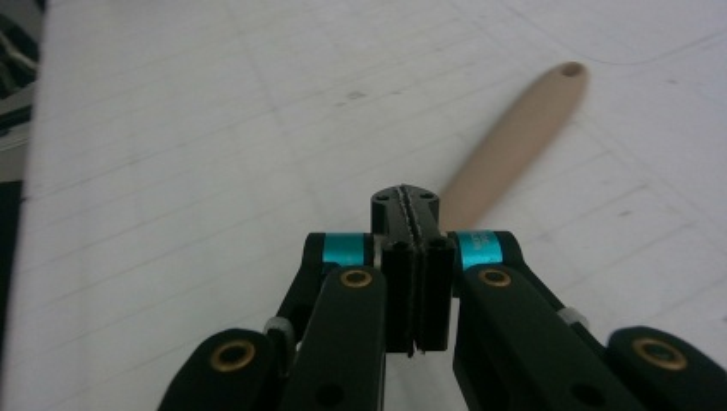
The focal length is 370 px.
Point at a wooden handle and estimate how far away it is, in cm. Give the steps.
Position in the image: (522, 134)
Edge pixels: (493, 129), (530, 162)
Span in pixels = sqrt((530 - 493)**2 + (162 - 129)**2) = 50 px
Actual span ~ 2.1 cm
Distance from the camera = focal length * actual span / span in pixels = 370 * 2.1 / 50 = 15.5 cm
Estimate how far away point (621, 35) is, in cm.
19.5
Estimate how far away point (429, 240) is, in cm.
7.5
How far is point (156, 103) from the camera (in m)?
0.201
